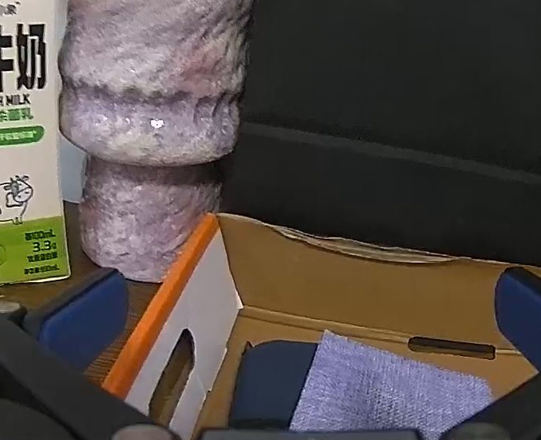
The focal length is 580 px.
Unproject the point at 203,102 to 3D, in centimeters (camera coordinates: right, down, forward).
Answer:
(-4.0, -6.9, 33.6)

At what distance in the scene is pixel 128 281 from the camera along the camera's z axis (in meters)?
0.39

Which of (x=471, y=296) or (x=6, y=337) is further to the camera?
(x=471, y=296)

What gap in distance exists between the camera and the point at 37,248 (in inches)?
14.18

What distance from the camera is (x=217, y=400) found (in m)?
0.30

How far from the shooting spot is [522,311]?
0.12 metres

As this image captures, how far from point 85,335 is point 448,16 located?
0.828 ft

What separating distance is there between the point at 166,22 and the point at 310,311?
0.643 feet

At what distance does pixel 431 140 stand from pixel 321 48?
81 mm

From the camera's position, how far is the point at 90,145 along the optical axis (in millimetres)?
334

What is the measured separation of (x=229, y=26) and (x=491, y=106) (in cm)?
15.9

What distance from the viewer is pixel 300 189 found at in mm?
341

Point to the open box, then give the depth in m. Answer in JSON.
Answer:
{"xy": [193, 311], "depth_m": 0.292}

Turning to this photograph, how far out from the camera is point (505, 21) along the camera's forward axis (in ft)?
0.92

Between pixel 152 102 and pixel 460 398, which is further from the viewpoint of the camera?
pixel 152 102

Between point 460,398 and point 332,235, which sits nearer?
point 460,398

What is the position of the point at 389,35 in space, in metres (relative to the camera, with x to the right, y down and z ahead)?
(0.065, -0.100, 0.297)

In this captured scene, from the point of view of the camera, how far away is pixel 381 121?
0.32m
